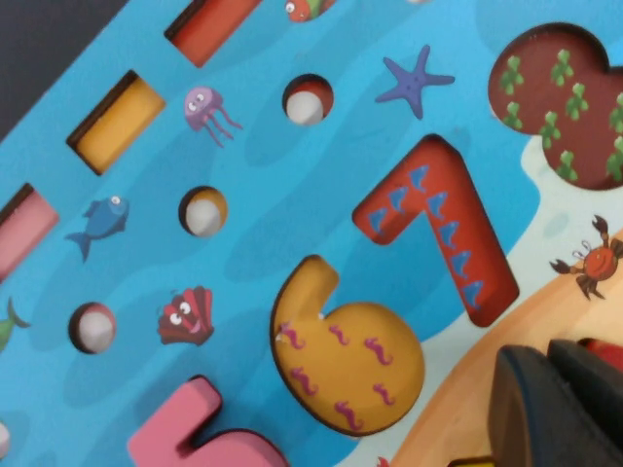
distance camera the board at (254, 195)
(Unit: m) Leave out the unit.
0.139

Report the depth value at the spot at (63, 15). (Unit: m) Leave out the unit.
0.165

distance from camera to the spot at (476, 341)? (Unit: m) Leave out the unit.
0.127

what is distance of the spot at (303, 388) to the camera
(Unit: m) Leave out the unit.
0.134

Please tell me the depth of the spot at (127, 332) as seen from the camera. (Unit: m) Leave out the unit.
0.141

